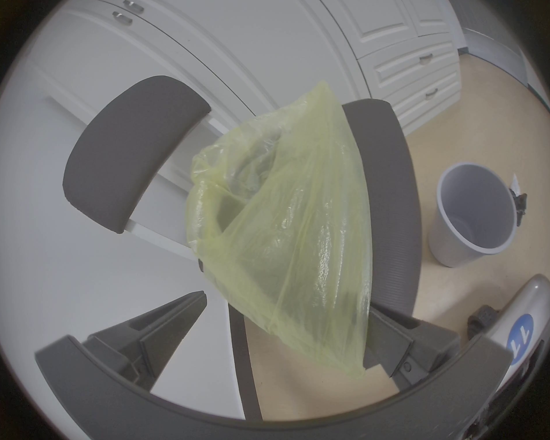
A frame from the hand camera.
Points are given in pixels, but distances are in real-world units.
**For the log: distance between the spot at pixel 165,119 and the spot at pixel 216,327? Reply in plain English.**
Best guess: 75.8 cm.

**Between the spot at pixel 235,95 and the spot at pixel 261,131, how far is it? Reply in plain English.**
Looks like 25.2 cm.

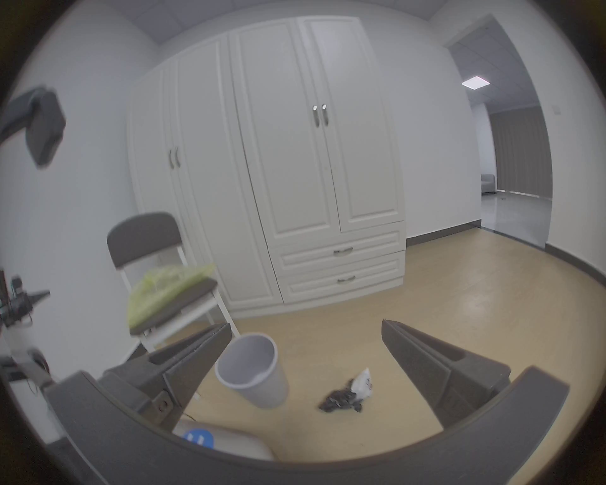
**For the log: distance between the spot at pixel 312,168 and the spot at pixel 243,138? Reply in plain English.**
Best guess: 37.3 cm.

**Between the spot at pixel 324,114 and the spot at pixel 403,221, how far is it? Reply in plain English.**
Looks like 70.9 cm.

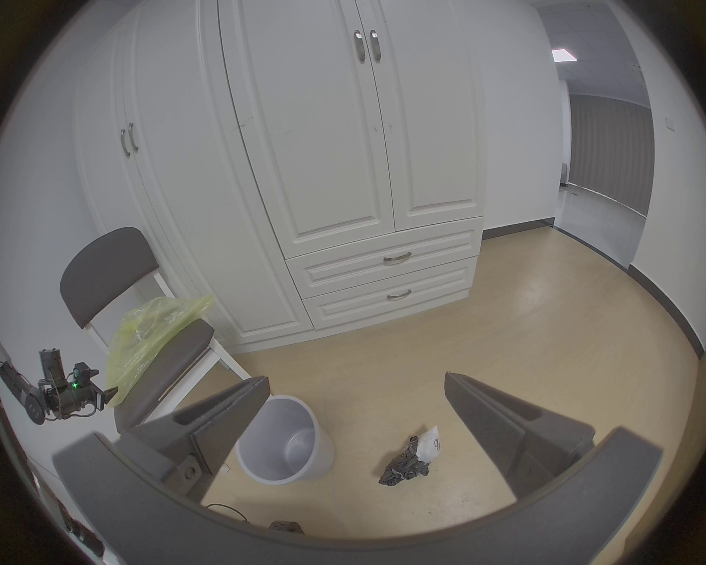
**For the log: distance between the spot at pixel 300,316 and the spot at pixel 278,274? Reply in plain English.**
Best guess: 22.0 cm.

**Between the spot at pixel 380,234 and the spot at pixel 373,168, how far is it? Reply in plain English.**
Looks like 21.8 cm.

